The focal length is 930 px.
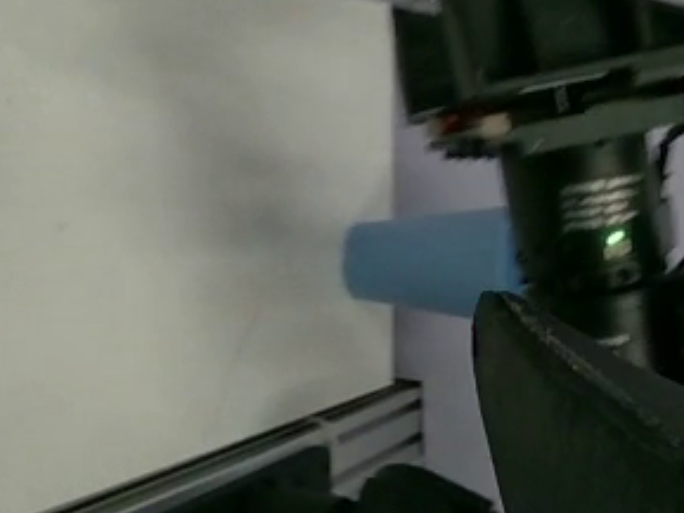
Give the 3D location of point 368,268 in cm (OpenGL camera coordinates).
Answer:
(1.8, -0.8, -70.9)

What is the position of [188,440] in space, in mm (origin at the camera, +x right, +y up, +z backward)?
(-91, -108, -544)

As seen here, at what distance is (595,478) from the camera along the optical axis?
3.97 inches

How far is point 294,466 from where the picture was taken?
63.6 centimetres

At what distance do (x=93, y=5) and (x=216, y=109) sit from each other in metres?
0.119

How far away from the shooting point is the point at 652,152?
0.349 meters

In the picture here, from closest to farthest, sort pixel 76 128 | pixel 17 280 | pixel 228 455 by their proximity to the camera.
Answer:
pixel 17 280 < pixel 76 128 < pixel 228 455

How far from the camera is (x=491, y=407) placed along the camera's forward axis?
143 mm

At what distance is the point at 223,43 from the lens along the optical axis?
0.565 m

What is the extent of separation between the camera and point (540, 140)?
32.5cm

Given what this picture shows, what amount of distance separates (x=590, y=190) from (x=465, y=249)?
324 millimetres

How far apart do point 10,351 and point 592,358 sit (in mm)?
354

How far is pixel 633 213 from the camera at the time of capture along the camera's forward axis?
0.342m

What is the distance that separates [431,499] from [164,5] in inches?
12.33

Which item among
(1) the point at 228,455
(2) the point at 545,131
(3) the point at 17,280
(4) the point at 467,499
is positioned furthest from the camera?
(1) the point at 228,455

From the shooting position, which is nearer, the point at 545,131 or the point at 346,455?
the point at 545,131

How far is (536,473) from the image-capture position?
0.121 m

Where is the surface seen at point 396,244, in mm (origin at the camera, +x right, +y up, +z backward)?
(39, 10, -696)

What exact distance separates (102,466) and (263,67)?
0.279 metres

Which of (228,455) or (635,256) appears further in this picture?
(228,455)

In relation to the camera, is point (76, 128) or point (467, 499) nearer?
point (76, 128)

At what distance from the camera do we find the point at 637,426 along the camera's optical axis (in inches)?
3.66

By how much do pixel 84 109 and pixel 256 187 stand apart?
0.555 ft
